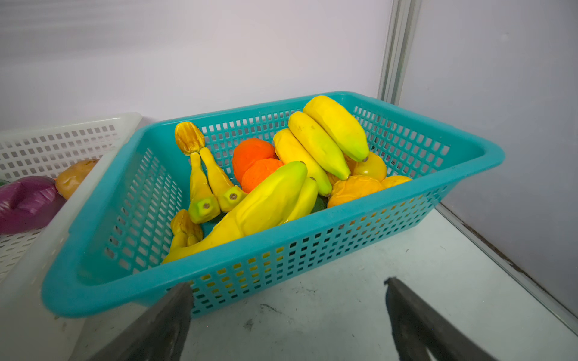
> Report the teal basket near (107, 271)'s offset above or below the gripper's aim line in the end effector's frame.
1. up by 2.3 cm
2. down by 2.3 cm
2.
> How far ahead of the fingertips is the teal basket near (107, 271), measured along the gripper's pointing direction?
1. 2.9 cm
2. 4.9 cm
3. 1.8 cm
1.
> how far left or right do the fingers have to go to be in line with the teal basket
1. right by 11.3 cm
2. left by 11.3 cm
2.
